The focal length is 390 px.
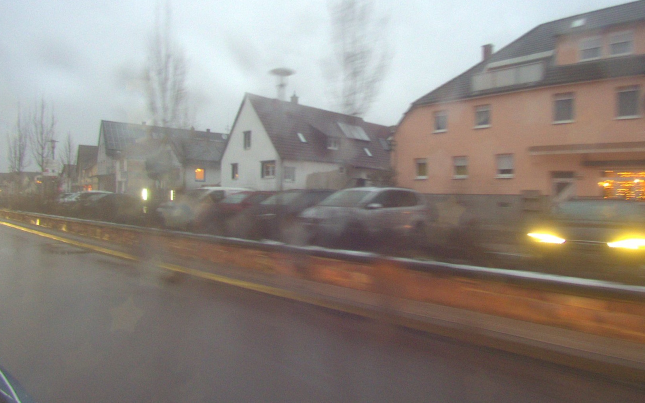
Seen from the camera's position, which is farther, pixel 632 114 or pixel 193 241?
pixel 632 114

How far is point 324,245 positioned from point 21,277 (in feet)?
20.3

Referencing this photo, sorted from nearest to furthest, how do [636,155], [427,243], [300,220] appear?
[427,243] → [300,220] → [636,155]

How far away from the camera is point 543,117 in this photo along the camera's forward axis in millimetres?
19013

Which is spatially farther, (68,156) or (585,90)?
(68,156)

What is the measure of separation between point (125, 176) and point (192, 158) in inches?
1532

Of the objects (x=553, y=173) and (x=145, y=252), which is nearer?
(x=145, y=252)

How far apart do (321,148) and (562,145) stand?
715 inches

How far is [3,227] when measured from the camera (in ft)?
64.7

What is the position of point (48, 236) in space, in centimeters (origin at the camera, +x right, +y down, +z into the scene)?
(-1052, 130, 1519)

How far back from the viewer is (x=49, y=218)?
1800 centimetres

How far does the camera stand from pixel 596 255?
4978 millimetres

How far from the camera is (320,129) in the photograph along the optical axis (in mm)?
34763

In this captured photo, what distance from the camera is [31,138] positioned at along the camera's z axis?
68.0ft

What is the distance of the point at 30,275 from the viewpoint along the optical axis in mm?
8178

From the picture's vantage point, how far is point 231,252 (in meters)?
8.08

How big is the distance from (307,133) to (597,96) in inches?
812

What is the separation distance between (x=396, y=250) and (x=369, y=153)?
31.7m

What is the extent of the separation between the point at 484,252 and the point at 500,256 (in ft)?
1.71

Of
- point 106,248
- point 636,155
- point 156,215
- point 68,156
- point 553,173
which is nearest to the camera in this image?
point 106,248

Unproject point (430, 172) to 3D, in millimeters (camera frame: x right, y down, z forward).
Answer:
(6271, -1637, 22846)

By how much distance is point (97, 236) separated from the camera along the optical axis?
41.3 ft

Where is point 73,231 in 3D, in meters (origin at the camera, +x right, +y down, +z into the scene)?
(-8.95, 1.04, 14.17)
